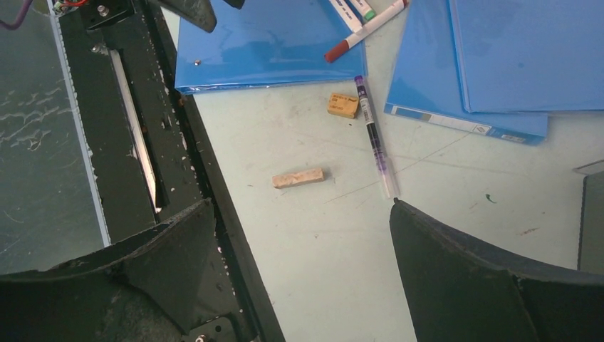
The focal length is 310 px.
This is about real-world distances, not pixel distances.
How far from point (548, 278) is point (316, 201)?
0.278 meters

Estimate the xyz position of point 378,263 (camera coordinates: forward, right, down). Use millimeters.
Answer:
(314, 76, 95)

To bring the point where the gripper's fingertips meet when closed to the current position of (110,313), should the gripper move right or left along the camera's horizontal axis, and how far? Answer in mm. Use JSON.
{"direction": "left", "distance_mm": 42}

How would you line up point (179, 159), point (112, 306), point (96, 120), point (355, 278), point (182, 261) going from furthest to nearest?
point (96, 120)
point (179, 159)
point (355, 278)
point (182, 261)
point (112, 306)

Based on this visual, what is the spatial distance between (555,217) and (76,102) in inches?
22.54

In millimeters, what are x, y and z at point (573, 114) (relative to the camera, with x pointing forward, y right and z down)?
(316, 279, -59)

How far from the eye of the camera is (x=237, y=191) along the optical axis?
34.9 centimetres

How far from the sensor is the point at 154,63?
399 millimetres

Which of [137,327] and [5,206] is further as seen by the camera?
[5,206]

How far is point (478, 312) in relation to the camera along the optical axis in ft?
0.243

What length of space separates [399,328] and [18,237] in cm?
44.8

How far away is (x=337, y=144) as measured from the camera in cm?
34.6

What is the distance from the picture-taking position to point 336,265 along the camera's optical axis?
31.8cm

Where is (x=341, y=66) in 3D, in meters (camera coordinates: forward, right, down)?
(0.363, 0.044, -0.124)

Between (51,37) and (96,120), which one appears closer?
(96,120)

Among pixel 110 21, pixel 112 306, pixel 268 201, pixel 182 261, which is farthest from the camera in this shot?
pixel 110 21

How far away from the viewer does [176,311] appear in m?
0.104

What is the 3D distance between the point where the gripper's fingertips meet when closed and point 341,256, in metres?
0.189

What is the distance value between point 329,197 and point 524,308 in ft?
0.906

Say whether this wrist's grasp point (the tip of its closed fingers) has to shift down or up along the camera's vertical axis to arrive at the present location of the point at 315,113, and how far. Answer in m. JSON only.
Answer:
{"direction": "up", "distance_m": 0.084}

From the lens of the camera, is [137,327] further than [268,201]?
No

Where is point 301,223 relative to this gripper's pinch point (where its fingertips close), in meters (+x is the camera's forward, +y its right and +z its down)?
(0.183, -0.002, 0.039)

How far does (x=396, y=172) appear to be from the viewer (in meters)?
0.331

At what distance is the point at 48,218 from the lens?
366mm

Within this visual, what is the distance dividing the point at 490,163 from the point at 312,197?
0.627 ft

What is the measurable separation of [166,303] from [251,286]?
245 millimetres

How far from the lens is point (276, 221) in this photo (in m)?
0.336
